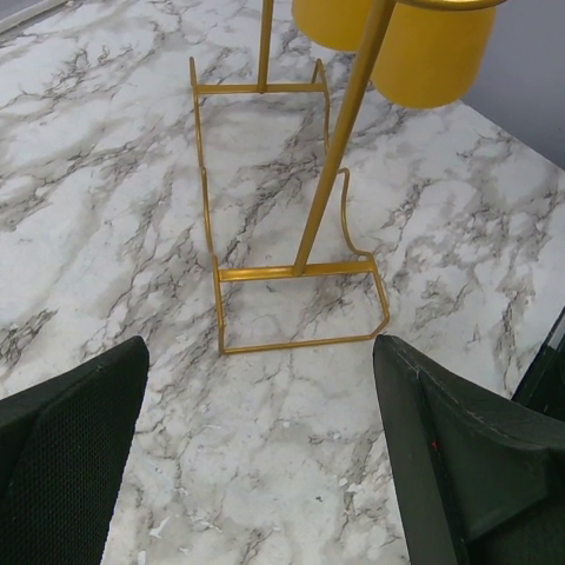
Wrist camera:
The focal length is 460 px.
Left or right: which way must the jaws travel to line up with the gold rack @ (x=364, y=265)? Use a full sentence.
For alignment with the gold rack @ (x=364, y=265), the direction of travel is right.
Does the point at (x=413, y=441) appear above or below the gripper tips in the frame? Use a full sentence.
The point at (x=413, y=441) appears below the gripper tips in the frame.
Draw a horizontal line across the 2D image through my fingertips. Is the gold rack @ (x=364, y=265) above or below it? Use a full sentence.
The gold rack @ (x=364, y=265) appears above the fingertips in the 2D image.
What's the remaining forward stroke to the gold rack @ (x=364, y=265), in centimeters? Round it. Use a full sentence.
Depth-wise, along the approach, the gold rack @ (x=364, y=265) lies in front of the fingers by 21 centimeters.
